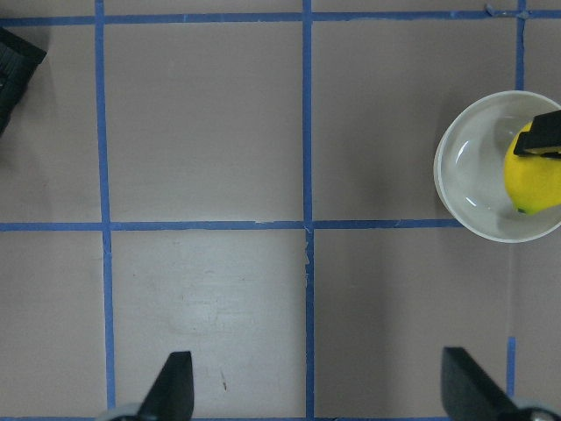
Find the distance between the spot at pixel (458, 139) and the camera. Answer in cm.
Roughly 47.1 cm from the viewpoint.
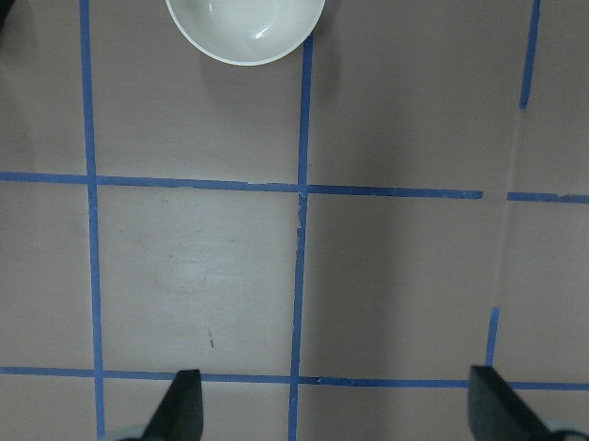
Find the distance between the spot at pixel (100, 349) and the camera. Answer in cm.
Roughly 55.7 cm from the viewpoint.
